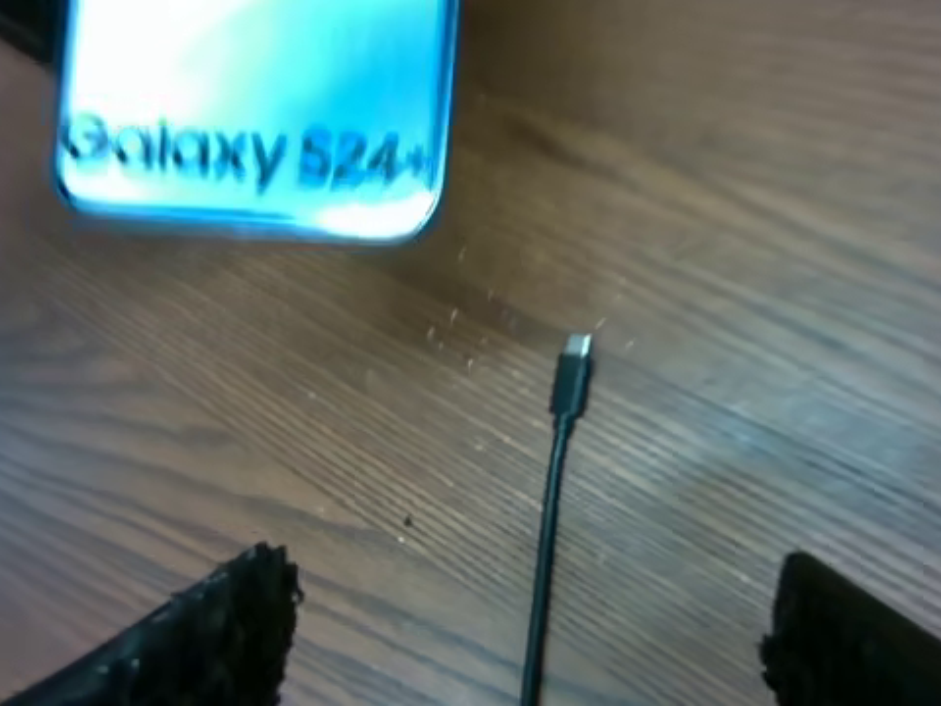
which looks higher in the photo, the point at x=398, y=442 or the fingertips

The point at x=398, y=442.

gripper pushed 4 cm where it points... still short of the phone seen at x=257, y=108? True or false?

True.

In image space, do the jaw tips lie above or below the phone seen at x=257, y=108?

Below.

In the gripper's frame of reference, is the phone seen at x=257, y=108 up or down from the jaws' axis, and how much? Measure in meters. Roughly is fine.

Up: 0.06 m.

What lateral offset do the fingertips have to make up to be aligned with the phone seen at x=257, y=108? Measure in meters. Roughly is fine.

Left: 0.05 m.

